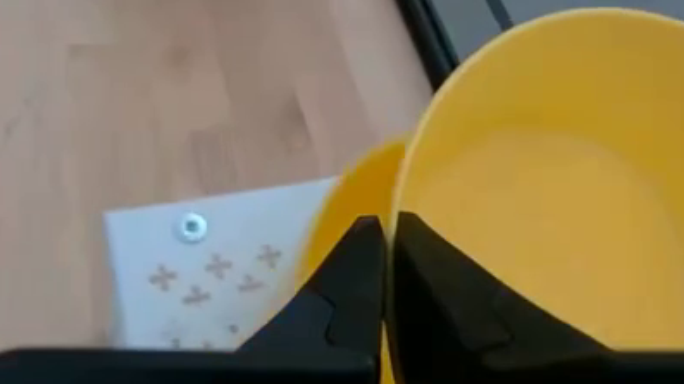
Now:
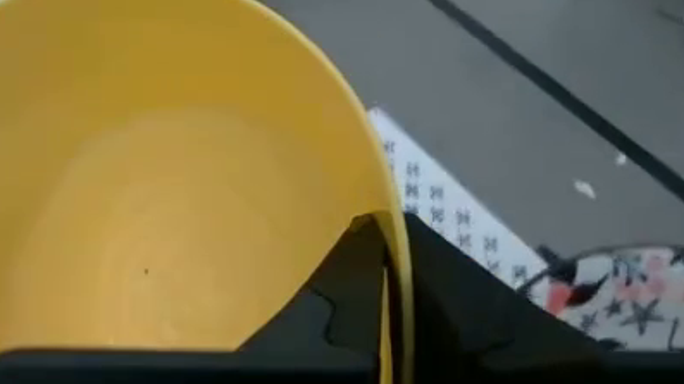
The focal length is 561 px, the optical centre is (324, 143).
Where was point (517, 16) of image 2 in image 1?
hidden
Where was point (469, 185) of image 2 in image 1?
hidden
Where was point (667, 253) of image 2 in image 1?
out of view
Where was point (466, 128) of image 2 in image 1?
hidden
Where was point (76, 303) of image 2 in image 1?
hidden
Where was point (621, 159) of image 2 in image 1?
hidden
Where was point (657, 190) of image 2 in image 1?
hidden
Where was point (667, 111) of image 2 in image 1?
hidden
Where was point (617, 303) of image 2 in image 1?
out of view
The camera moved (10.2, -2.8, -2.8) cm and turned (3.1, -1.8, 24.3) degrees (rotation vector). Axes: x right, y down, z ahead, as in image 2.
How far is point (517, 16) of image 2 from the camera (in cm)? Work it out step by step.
Match in image 1: hidden, so can't triangulate
Estimated depth ≈ 192.6 cm
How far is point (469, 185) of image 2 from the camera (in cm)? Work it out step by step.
Match in image 1: hidden, so can't triangulate
Estimated depth ≈ 145.8 cm
